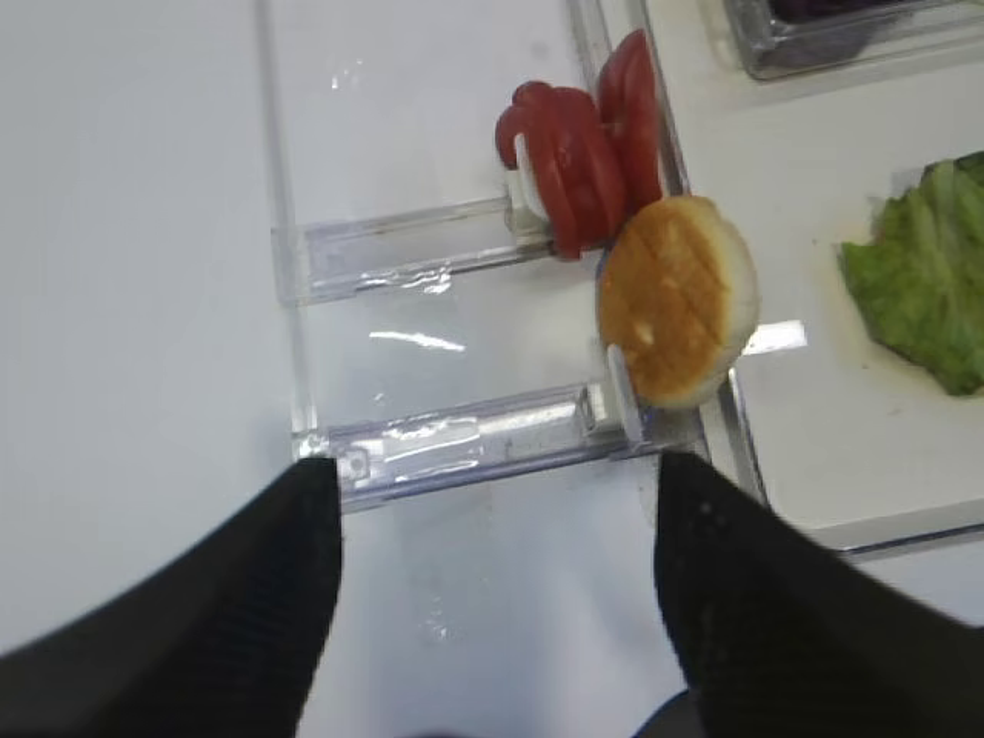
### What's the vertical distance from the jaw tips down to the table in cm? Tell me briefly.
The tips are 22.7 centimetres up.

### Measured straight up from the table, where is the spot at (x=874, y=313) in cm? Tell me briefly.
It's 1.6 centimetres up.

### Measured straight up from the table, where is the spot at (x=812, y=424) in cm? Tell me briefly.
Its height is 0.0 centimetres.

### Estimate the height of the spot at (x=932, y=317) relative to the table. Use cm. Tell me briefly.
Its height is 2.3 centimetres.

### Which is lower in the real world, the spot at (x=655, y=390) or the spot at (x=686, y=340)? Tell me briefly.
The spot at (x=655, y=390) is lower.

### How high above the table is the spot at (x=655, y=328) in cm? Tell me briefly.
Its height is 4.5 centimetres.

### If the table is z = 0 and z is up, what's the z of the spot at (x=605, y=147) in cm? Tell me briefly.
It's 6.3 centimetres up.

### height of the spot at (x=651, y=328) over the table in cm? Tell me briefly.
Its height is 4.3 centimetres.

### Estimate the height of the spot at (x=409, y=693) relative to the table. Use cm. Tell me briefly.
Its height is 0.0 centimetres.

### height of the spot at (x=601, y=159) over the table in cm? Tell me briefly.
It's 6.2 centimetres up.

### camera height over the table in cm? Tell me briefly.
It's 35.1 centimetres up.

